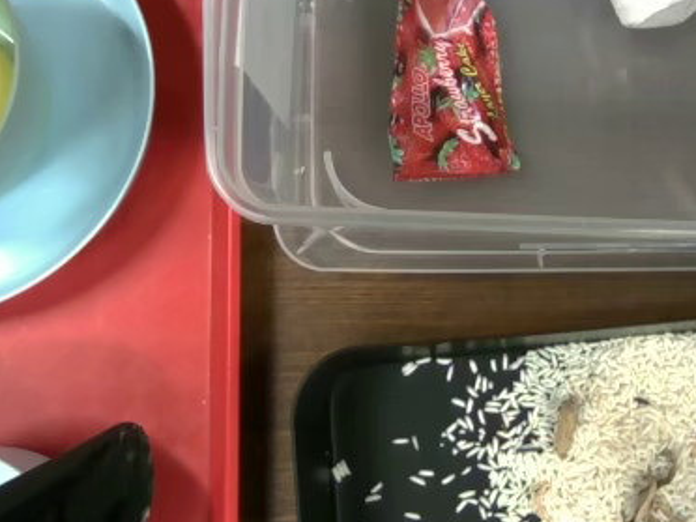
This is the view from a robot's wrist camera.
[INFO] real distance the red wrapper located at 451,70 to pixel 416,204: 6.2 cm
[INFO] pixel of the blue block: can't see any blue block
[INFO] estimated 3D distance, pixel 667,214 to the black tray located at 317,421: 18.3 cm
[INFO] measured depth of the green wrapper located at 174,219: not in frame
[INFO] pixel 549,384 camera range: 26.3 cm
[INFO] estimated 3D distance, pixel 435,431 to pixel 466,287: 6.4 cm
